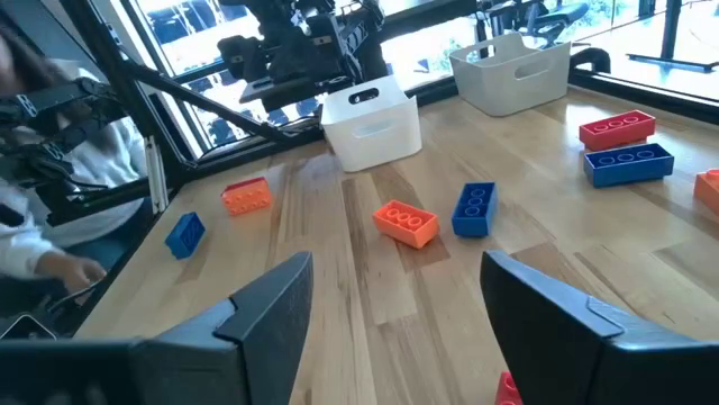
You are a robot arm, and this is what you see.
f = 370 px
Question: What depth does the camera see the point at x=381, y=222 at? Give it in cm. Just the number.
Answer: 37.4

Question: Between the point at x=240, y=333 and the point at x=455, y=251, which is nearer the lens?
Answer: point at x=240, y=333

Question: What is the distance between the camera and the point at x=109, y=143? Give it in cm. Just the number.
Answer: 81.9

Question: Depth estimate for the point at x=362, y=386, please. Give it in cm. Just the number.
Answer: 24.5

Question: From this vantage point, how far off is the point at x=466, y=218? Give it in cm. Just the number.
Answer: 33.2

